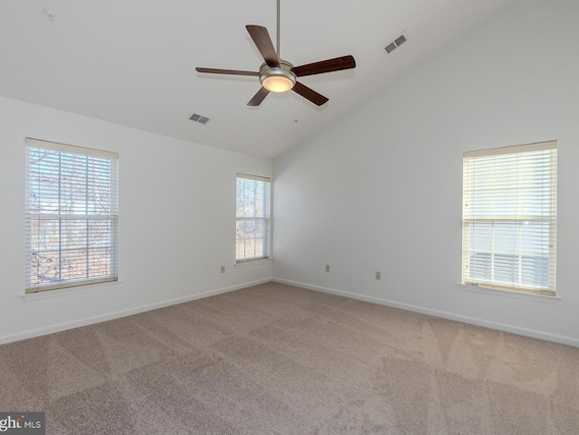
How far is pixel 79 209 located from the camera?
139 inches

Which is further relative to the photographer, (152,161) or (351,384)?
(152,161)

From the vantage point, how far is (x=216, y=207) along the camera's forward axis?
16.0 ft

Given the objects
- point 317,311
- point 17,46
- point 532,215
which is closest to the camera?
point 17,46

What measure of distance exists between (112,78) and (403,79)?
3.58 meters

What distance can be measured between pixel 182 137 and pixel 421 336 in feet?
13.3

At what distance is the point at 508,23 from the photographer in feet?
10.7

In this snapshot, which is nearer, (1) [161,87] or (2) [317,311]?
(1) [161,87]

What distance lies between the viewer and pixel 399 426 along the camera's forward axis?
1.82 m

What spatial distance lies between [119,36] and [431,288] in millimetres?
4377

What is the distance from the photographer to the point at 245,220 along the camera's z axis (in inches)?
213

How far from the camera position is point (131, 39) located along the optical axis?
2696 mm

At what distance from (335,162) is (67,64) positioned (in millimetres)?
3522

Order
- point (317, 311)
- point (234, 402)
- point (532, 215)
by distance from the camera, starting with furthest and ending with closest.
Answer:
point (317, 311) > point (532, 215) > point (234, 402)

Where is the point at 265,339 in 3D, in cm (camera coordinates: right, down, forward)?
(-25, 129, 312)

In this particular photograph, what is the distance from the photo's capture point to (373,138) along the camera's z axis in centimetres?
440

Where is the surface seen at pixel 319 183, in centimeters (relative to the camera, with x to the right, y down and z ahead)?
(52, -58, 509)

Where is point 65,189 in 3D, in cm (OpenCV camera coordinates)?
(-252, -31, 343)

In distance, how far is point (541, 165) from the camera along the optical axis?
3.09 m

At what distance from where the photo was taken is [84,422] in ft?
6.24

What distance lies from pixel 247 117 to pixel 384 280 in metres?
3.08

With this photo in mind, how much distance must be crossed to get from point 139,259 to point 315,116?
328cm

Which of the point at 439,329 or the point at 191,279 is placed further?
the point at 191,279
